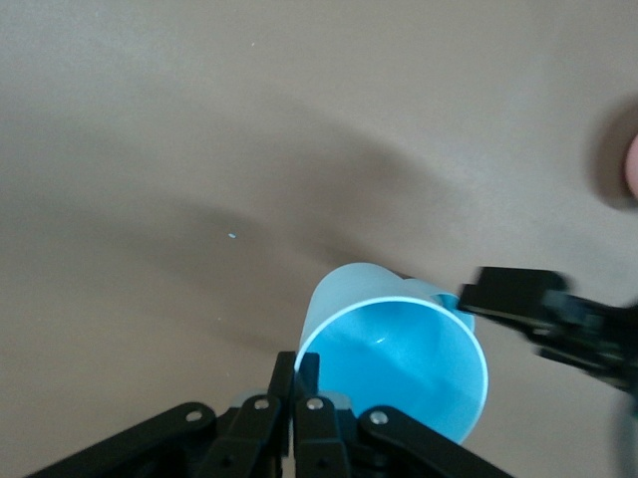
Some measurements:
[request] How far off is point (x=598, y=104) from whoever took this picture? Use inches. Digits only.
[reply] 17.2
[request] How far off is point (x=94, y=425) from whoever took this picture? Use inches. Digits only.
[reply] 17.3
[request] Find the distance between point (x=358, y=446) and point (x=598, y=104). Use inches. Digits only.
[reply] 19.7
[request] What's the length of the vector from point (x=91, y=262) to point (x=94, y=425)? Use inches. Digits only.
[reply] 7.7
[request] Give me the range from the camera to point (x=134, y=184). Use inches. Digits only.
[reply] 15.4
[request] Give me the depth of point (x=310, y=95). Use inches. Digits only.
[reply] 15.6
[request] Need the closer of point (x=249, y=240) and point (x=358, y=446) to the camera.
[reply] point (x=358, y=446)
